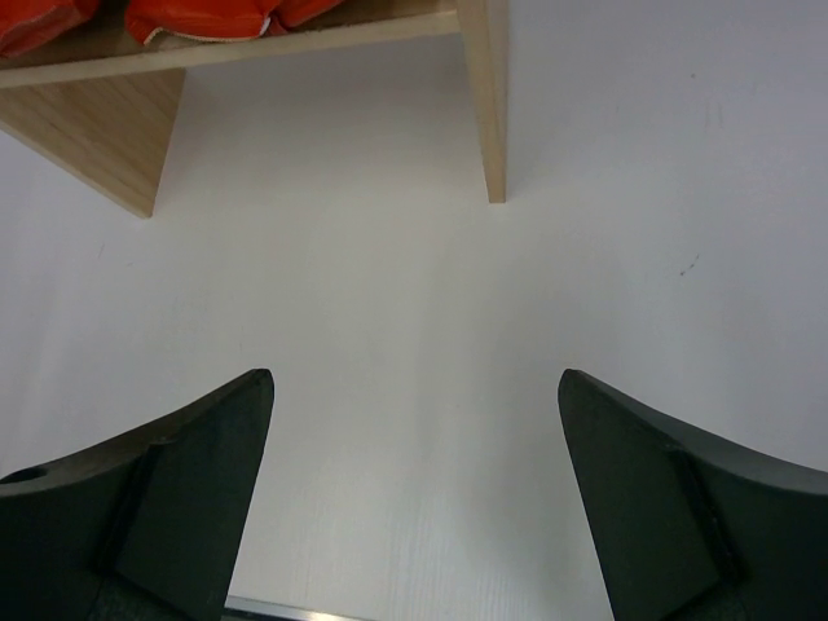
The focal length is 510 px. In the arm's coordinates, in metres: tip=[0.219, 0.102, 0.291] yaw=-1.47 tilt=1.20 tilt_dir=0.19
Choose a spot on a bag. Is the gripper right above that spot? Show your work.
Bag: at (27, 26)
Spot straight below the gripper: (497, 447)
Error right in the image ≈ -0.217 m
Error up in the image ≈ 0.207 m
Image right, in the arm's axes = (cos(yaw), sin(yaw)) = (cos(-1.47), sin(-1.47)) = (0.101, -0.995)
Image up, in the arm's axes = (-sin(yaw), cos(yaw)) = (0.995, 0.101)
Move = error right · image right + error up · image up = -0.217 · (0.101, -0.995) + 0.207 · (0.995, 0.101) = (0.184, 0.237) m
Target = tip + move = (0.219, 0.102) + (0.184, 0.237) = (0.403, 0.339) m
Length of the move = √(0.184² + 0.237²) = 0.300 m
Lined up (within 0.02 m)? 0.300 ≥ 0.02, so no
